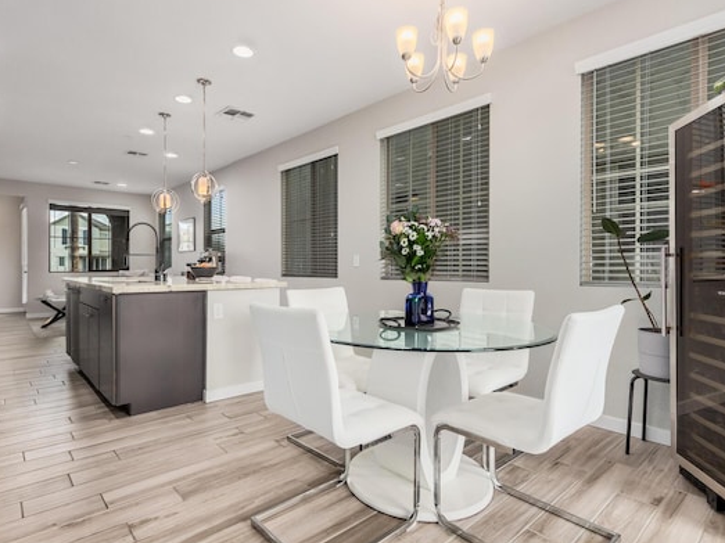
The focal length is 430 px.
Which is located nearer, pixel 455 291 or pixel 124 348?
pixel 124 348

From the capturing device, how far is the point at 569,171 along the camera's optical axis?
9.86ft

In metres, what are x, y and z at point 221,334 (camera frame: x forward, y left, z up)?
(3.35, 1.13, -0.50)

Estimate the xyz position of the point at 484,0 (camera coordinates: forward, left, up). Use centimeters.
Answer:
(271, -75, 169)

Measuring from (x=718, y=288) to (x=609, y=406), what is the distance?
1.22 m

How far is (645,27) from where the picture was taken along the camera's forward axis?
270cm

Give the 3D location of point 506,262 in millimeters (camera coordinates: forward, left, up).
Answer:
(3360, -1093, 71)

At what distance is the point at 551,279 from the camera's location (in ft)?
10.2

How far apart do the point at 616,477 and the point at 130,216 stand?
9.99 m

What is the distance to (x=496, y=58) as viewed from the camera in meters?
3.41

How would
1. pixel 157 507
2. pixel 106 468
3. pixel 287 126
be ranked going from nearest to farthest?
pixel 157 507 → pixel 106 468 → pixel 287 126

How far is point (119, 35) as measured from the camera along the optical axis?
2.96 meters

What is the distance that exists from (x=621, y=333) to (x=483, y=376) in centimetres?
112

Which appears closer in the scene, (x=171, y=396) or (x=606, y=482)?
(x=606, y=482)

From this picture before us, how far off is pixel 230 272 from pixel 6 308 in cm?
588

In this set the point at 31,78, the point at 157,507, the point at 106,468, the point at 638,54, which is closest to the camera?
the point at 157,507

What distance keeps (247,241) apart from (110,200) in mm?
4811

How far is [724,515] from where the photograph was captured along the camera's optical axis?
6.33ft

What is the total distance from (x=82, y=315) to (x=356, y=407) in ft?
10.4

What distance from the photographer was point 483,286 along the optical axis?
3555mm

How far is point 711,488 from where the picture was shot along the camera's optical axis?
197 centimetres

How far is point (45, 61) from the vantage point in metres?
3.30

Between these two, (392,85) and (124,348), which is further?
(392,85)
